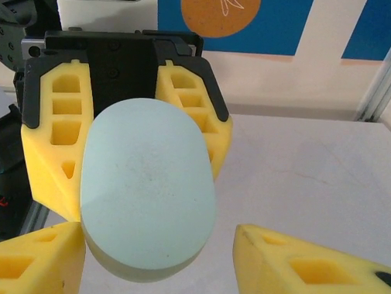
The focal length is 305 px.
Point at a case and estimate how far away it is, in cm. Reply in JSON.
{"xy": [145, 191], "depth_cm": 8.5}
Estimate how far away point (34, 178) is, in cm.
10.7
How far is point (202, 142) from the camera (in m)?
0.098
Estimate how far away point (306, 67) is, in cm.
70.1
